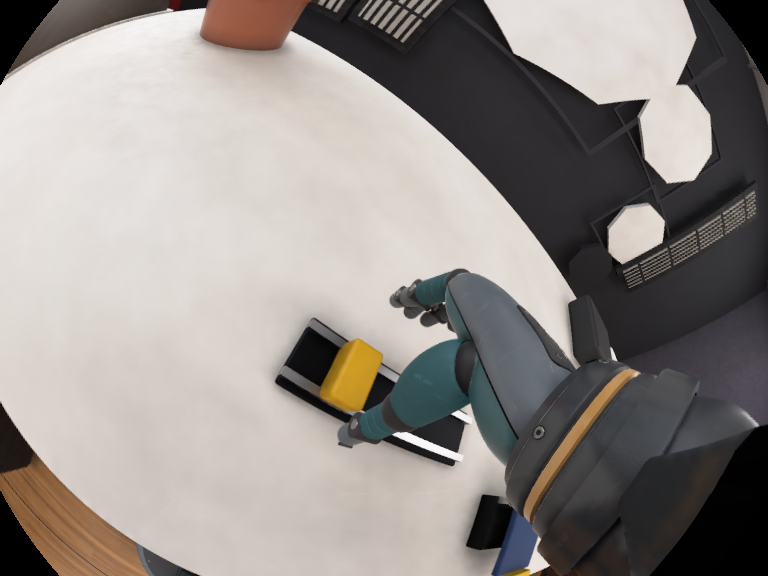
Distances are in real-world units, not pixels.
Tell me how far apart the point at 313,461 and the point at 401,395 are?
13.9 centimetres

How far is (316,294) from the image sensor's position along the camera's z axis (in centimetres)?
24.6

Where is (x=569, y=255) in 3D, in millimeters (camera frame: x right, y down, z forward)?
(1644, -288, 1904)

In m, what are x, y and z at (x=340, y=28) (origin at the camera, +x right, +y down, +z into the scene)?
(-0.309, -1.844, 1.185)

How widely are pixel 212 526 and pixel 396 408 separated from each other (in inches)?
7.30

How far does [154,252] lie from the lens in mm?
164

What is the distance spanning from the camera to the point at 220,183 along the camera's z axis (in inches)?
8.86

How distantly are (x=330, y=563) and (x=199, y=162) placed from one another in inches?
16.65

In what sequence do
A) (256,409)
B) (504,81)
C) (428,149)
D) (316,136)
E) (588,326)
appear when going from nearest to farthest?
(256,409) → (316,136) → (428,149) → (588,326) → (504,81)

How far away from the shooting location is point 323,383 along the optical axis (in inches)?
7.95

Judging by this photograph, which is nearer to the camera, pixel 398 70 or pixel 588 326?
pixel 588 326

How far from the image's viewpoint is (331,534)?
153 millimetres

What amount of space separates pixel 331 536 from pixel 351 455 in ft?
0.277

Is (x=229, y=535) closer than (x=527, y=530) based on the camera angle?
Yes

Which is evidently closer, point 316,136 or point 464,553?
point 464,553

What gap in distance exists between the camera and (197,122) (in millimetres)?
228

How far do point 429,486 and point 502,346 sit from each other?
9.54 inches

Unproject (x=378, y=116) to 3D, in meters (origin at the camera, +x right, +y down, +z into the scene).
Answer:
(-0.012, -0.370, 0.481)

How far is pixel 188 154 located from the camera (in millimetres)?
210

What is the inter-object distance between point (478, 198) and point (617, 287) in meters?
2.454

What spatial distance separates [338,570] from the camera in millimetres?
134

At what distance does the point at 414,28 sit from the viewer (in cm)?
98.8

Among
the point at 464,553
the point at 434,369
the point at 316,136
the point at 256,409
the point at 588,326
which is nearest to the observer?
the point at 434,369
